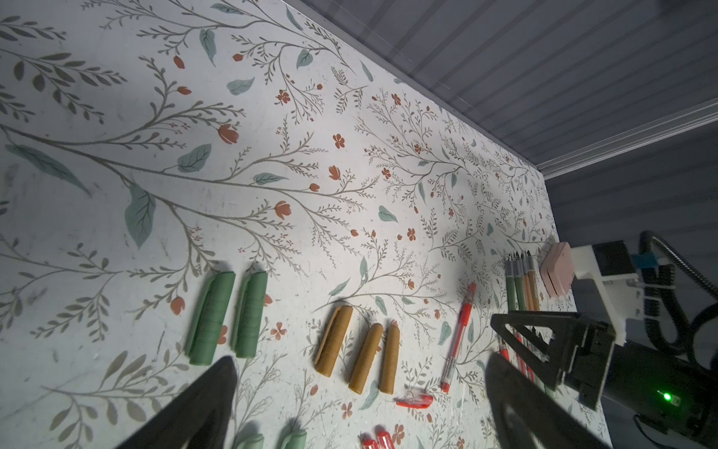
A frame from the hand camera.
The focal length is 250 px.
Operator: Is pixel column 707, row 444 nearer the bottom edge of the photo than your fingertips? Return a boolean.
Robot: true
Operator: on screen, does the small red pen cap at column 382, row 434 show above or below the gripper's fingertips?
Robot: below
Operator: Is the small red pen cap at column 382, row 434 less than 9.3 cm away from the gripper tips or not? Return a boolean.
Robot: false
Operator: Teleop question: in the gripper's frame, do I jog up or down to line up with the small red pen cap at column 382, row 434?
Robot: down
